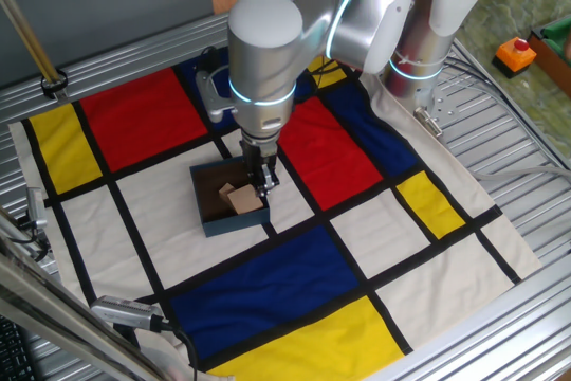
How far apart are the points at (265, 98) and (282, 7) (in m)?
0.143
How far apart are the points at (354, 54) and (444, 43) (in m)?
0.395
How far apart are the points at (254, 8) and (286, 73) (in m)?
0.108
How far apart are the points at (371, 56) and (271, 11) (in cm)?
17.2
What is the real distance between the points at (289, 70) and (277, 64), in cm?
2.9
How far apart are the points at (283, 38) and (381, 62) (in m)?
0.161
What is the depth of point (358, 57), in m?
0.692
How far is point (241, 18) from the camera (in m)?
0.588
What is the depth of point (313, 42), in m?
0.671
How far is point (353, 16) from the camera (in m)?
0.672
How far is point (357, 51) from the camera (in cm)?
68.6
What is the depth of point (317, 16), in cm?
64.9
